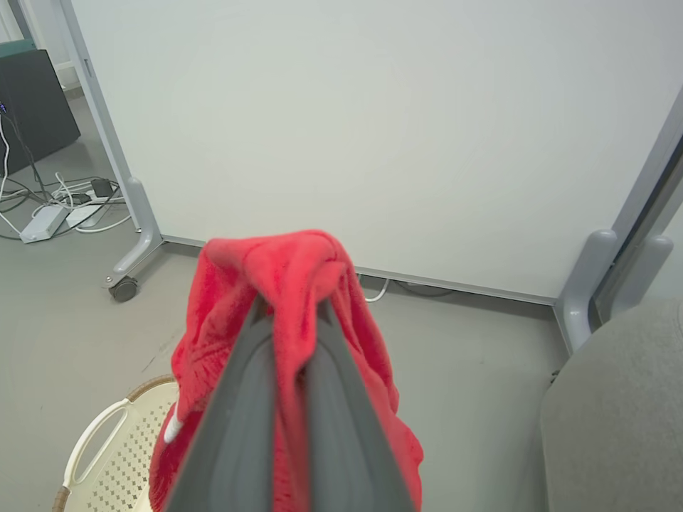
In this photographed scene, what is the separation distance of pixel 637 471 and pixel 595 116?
1.439 ft

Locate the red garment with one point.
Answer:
(274, 284)

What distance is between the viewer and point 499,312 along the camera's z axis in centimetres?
77.9

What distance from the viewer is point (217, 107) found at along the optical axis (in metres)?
0.614

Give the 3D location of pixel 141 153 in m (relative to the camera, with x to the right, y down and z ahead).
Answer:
(-0.447, -0.229, 0.718)

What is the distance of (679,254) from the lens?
1.973 ft

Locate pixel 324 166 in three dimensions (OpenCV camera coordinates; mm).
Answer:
(-32, -165, 642)

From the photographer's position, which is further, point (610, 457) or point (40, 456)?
point (40, 456)

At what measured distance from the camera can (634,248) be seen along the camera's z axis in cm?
61.3

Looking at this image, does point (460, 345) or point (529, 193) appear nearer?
point (529, 193)

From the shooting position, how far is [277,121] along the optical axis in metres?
0.609

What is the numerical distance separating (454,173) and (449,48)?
7.40 inches

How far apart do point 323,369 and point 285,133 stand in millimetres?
610

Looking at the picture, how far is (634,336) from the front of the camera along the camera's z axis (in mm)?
358

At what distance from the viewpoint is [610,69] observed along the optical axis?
47.1cm

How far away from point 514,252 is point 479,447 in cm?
33.5

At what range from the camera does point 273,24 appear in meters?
0.515
